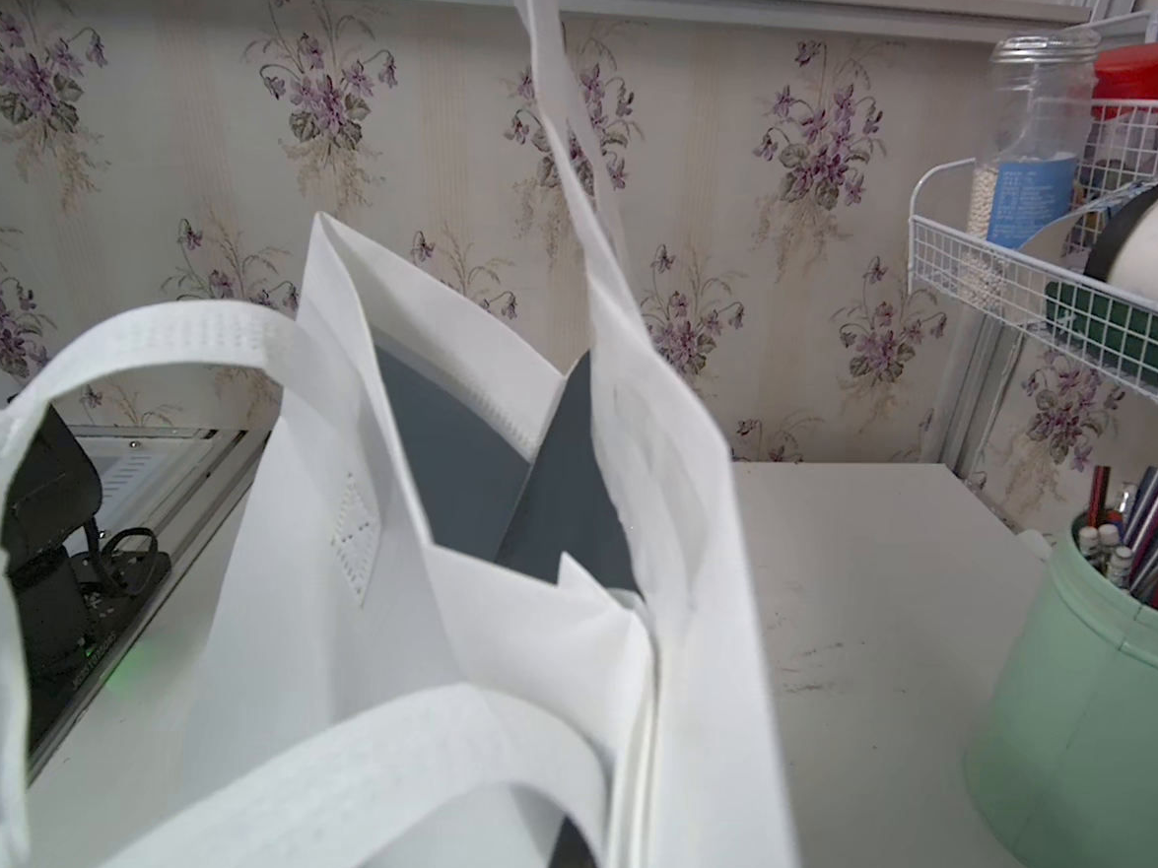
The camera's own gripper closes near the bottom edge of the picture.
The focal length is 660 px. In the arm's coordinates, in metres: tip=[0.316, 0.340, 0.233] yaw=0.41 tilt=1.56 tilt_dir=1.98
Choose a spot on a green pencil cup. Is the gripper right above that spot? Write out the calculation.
Green pencil cup: pixel (1135, 714)
Going straight down, the gripper lands at: (604, 845)
Offset right in the image ≈ 0.239 m
Offset up in the image ≈ 0.151 m
Image right, in the arm's axes = (cos(yaw), sin(yaw)) = (cos(0.41), sin(0.41)) = (0.917, 0.399)
Image up, in the arm's axes = (-sin(yaw), cos(yaw)) = (-0.399, 0.917)
Move = offset right × image right + offset up × image up = 0.239 × (0.917, 0.399) + 0.151 × (-0.399, 0.917) = (0.159, 0.234) m
Goal = tip + move = (0.316, 0.340) + (0.159, 0.234) = (0.475, 0.574) m
Distance to move = √(0.159² + 0.234²) = 0.283 m
Lined up (within 0.02 m)? 0.283 ≥ 0.02, so no
